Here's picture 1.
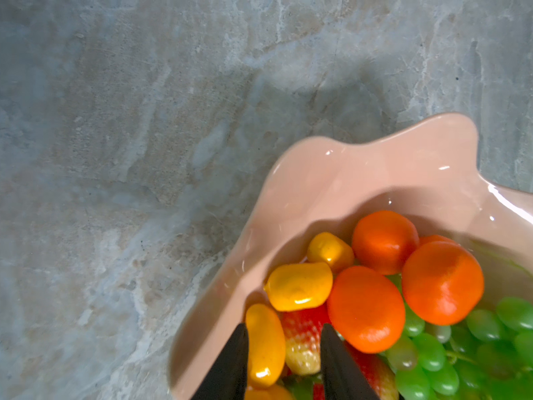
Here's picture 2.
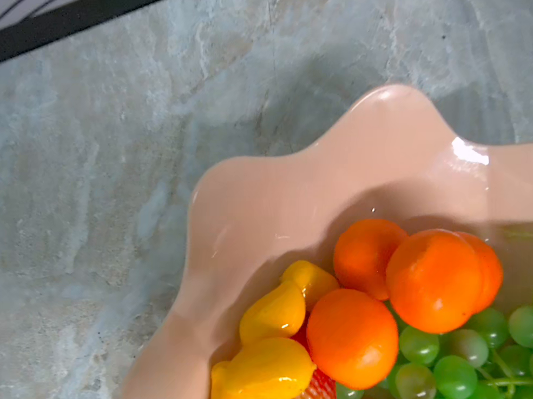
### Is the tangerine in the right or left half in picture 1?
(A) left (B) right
(B)

